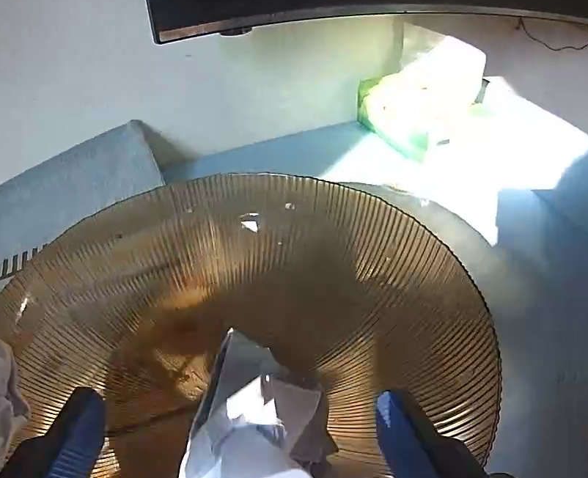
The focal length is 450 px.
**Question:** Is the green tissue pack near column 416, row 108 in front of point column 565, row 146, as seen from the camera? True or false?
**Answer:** False.

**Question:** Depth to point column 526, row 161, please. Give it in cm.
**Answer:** 40.9

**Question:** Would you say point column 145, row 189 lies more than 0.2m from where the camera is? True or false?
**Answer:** True.

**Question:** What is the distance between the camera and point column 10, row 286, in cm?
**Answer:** 22.8

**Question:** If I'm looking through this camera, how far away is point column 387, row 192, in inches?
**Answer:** 16.4

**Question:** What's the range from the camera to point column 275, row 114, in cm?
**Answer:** 48.7

